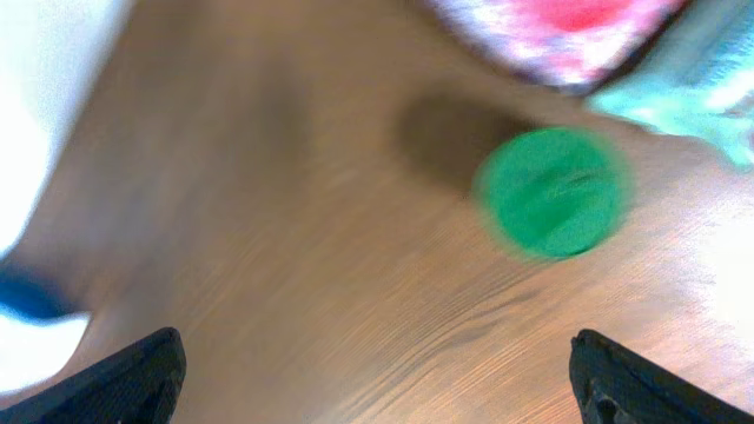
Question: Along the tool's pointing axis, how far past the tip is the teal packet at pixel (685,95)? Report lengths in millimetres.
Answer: 128 mm

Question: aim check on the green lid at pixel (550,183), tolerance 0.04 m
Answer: No

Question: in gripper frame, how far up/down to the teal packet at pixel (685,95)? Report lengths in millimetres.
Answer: 45 mm up

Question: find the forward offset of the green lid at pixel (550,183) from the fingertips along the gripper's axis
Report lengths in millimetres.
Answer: 100 mm

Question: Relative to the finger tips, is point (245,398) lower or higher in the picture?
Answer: Lower

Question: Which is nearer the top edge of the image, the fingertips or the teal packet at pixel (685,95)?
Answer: The teal packet at pixel (685,95)

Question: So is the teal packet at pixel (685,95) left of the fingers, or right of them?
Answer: Right

